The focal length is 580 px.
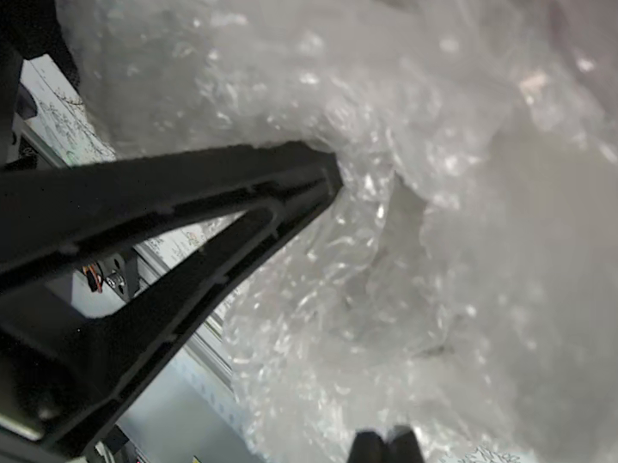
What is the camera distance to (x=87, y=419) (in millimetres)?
131

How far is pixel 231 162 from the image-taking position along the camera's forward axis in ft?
0.342

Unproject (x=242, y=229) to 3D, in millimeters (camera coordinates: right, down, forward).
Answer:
(-12, -1, 119)

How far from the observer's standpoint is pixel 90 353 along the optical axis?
0.124m

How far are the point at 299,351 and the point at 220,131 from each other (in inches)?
1.96

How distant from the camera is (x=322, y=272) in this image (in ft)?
0.412

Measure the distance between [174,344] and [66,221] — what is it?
41 millimetres

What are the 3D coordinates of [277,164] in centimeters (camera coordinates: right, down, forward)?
(-0.5, -1.2, 10.6)

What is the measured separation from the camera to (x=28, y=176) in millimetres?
96

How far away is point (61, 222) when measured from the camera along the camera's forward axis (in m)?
0.095

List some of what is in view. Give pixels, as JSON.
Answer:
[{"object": "wrap", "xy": [394, 58]}]

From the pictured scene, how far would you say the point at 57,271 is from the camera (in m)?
0.098

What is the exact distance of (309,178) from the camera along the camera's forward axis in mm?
113
